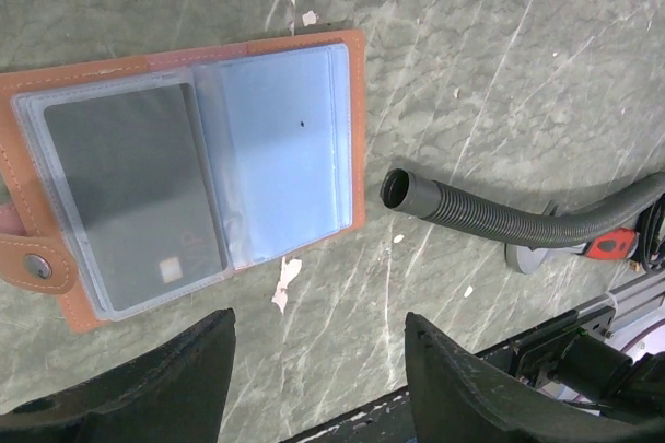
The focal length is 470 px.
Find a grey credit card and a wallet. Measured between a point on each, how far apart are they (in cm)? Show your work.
Grey credit card: pixel (128, 141), depth ≈ 17.8 cm
Wallet: pixel (179, 155), depth ≈ 19.1 cm
Difference across the image ≈ 1.5 cm
Depth difference = 19.1 − 17.8 = 1.3 cm
Straight-line distance = √(difference across the image² + depth difference²) = √(1.5² + 1.3²) = 2.0 cm
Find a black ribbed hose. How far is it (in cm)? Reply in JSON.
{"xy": [415, 196], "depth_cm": 26.6}
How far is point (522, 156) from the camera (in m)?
0.351
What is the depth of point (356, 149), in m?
0.249
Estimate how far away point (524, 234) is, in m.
0.331
